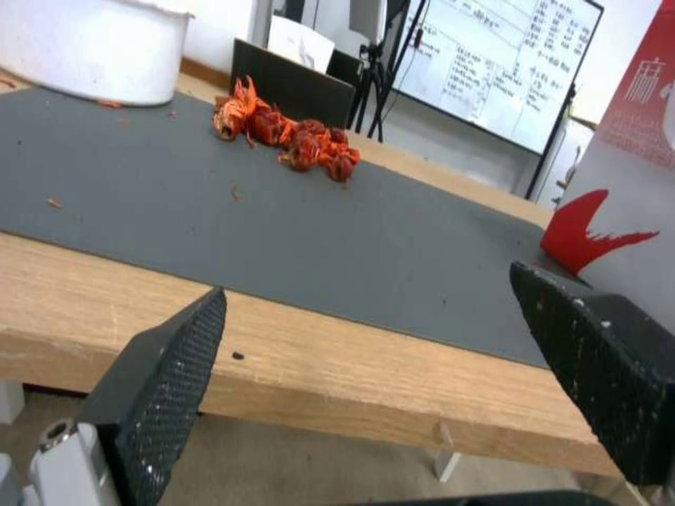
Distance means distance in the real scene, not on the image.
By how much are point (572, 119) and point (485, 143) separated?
2.220 ft

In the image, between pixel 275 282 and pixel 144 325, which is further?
pixel 275 282

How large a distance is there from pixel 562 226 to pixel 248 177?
462 mm

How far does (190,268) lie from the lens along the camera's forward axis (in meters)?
0.212

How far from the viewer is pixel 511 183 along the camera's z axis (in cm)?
325.7

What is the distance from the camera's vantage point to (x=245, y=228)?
271 mm

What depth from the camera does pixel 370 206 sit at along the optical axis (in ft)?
1.374

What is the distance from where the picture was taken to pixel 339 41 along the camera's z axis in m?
2.561

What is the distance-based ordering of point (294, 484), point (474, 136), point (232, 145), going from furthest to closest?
point (474, 136) > point (294, 484) > point (232, 145)

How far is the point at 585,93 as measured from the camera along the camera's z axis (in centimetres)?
280.8

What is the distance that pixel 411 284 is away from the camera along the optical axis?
0.969 feet

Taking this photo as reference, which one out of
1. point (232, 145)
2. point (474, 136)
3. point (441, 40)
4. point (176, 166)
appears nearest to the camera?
point (176, 166)

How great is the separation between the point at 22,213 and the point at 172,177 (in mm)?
112

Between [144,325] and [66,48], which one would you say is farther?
[66,48]

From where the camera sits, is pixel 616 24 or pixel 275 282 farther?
pixel 616 24

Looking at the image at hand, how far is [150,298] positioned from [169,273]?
2.1cm

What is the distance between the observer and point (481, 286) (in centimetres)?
34.6

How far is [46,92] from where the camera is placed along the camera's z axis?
0.341 metres

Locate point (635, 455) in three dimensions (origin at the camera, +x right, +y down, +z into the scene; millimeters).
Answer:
(63, 31, 72)

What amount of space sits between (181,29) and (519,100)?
2929 mm

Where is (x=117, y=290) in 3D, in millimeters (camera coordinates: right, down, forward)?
(-115, 13, 178)

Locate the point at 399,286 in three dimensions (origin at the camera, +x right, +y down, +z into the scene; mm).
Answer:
(52, 19, 286)

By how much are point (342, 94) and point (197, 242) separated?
1.615 ft
